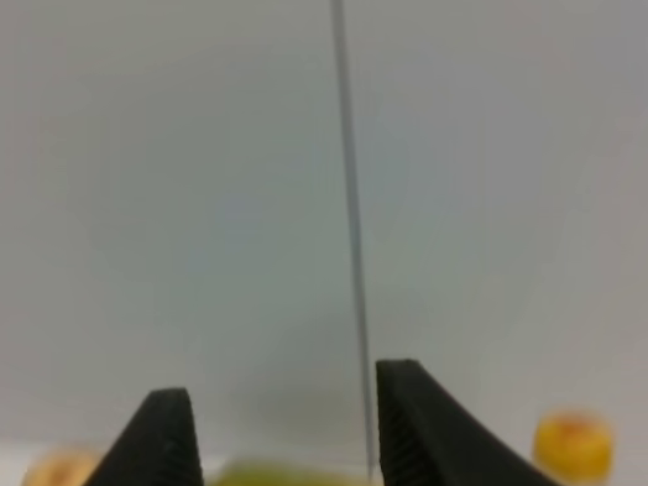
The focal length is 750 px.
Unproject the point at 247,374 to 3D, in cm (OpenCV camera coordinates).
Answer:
(-5.8, 9.9, 56.8)

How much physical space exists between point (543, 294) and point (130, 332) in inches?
11.95

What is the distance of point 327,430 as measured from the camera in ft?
1.88

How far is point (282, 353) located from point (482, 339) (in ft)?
0.47

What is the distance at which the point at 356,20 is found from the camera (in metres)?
0.44

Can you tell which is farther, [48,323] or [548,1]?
[48,323]

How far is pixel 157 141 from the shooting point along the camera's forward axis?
51.2 centimetres

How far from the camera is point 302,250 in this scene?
20.46 inches

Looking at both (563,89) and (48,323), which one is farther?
(48,323)

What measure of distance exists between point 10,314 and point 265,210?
0.23 m

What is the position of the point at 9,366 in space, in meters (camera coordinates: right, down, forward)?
(-0.256, 0.101, 0.610)

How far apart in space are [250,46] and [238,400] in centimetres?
27.0

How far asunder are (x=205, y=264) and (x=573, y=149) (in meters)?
0.26

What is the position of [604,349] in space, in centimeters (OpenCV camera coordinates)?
(18.4, 7.0, 50.1)

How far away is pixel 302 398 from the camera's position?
0.57m

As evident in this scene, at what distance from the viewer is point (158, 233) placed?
1.765 ft

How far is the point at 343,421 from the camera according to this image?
0.57 m

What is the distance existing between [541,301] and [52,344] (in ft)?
1.22

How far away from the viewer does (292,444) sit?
1.908ft

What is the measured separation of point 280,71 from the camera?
0.46 metres
